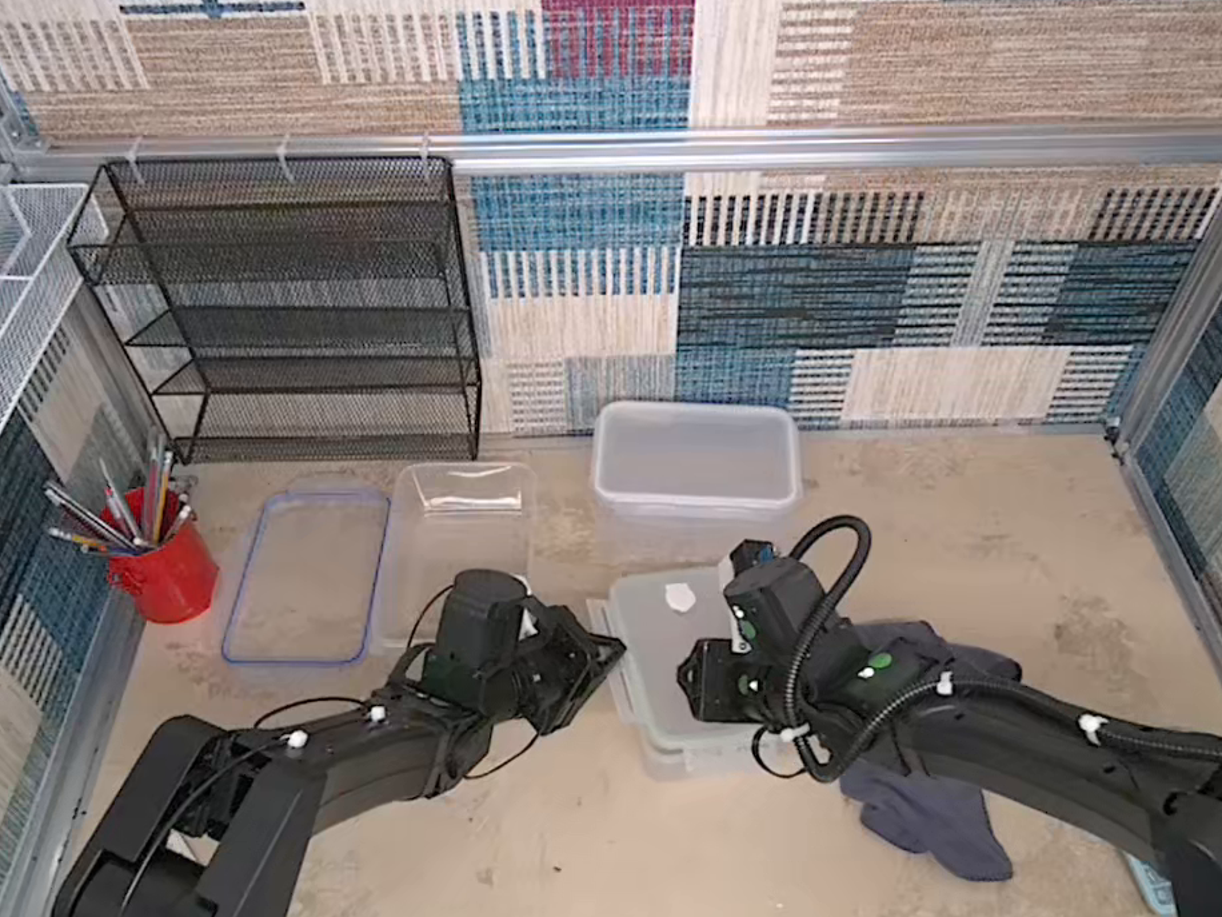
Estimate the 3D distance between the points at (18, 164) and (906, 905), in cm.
104.2
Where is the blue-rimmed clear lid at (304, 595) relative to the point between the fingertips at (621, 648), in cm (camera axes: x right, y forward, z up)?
-34.6, 17.9, 3.8
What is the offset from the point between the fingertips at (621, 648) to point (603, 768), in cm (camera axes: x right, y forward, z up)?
-1.6, 3.2, -11.8
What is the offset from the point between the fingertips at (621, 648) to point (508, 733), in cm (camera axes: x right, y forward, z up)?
-9.3, -11.2, -5.8
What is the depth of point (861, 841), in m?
0.915
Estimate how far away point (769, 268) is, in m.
1.091
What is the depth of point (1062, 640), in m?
1.049
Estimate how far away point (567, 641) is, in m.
0.839
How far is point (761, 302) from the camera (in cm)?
113.0
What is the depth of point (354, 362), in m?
1.165
